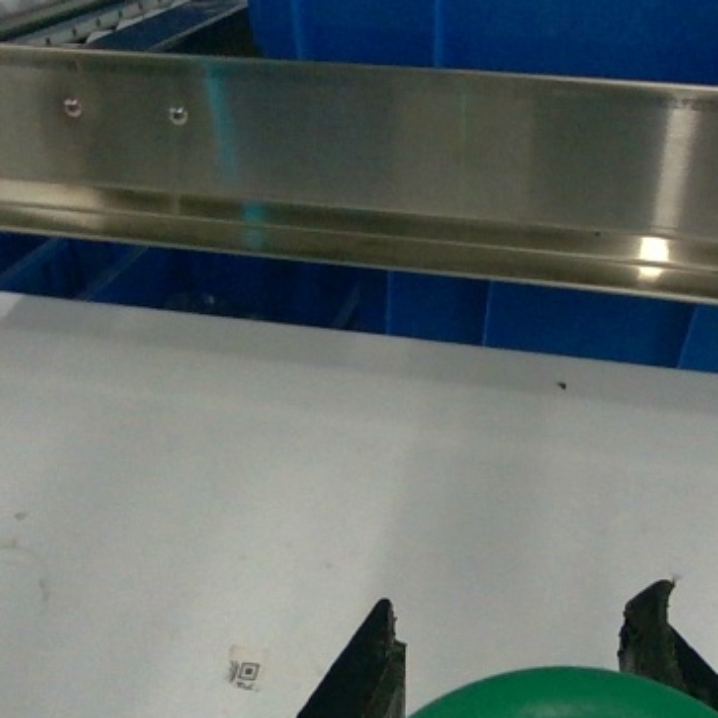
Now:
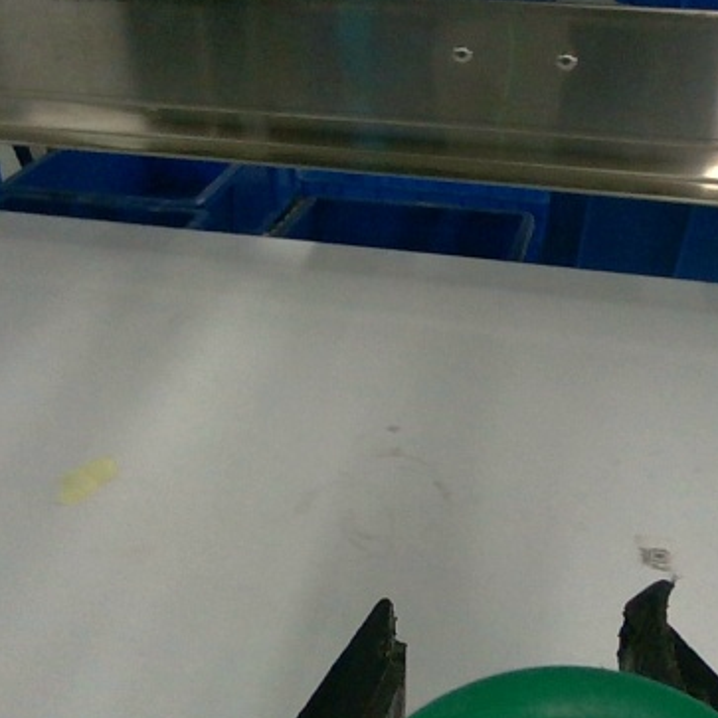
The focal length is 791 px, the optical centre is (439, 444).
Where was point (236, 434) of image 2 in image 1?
out of view
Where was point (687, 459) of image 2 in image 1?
[323, 553]
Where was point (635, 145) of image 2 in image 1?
[277, 204]
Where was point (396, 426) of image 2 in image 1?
[25, 512]
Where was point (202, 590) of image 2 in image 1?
out of view
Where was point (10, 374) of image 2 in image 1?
out of view
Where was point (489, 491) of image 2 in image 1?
[94, 591]
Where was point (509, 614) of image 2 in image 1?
out of view
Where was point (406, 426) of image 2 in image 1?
[35, 512]
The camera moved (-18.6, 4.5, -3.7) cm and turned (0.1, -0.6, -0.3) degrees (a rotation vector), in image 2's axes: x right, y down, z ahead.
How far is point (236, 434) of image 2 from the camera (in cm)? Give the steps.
Match in image 1: out of view, so can't triangulate
Depth ~ 44.7 cm
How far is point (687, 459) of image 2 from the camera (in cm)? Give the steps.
Match in image 1: (323, 553)
Lens distortion: small
With the camera's turn undone = (323, 553) rotated by (-0.1, 0.6, 0.3) degrees = (331, 554)
Disparity in x = 331 - 687 = -356 px
Pixels from centre = 331 - 439 = -108 px
Depth = (focal length * move right - pixels from centre * move ahead) / disparity = (791 * (-18.6) - (-108) * (-3.7)) / (-356) = (-14712.6 - 399.6) / (-356) = -15112.2 / (-356) = 42.5 cm
